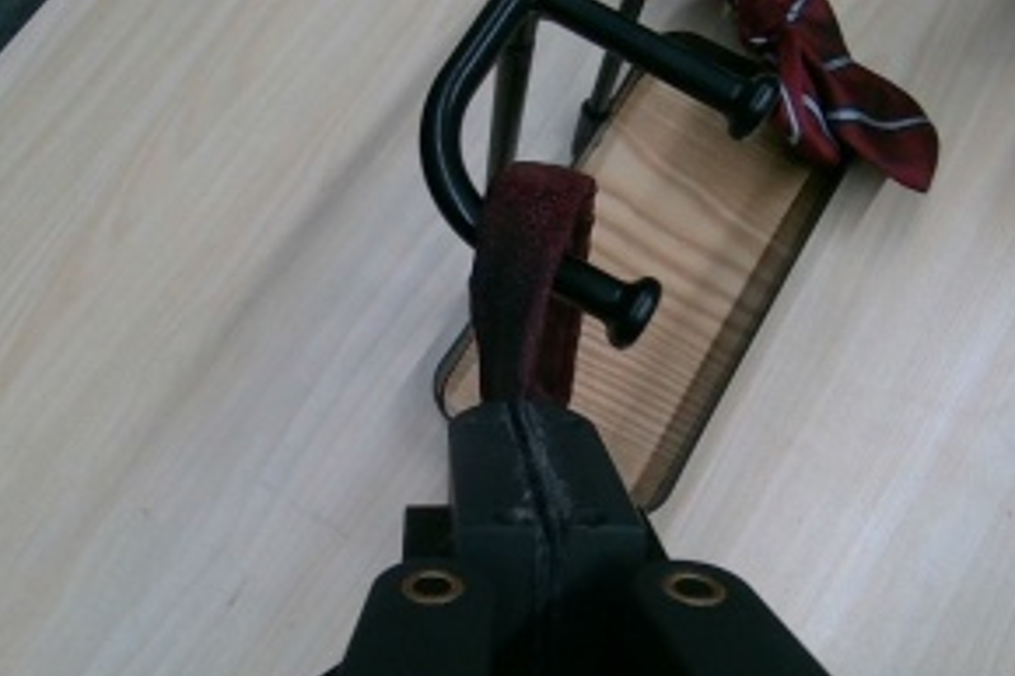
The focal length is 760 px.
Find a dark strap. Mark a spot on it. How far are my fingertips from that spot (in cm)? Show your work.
Where the fingertips would meet: at (513, 467), depth ≈ 11.4 cm
Dark strap: at (537, 201), depth ≈ 11.2 cm
Ahead = object depth − fingertip depth = 11.2 − 11.4 = -0.2 cm
Right of the fingertips ≈ 0.3 cm
Down from the fingertips ≈ -3.9 cm
Total distance = √(ahead² + right² + down²) = √((-0.2)² + 0.3² + (-3.9)²) = 3.9 cm
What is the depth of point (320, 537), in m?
0.309
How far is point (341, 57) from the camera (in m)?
0.363
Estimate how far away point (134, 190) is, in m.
0.349
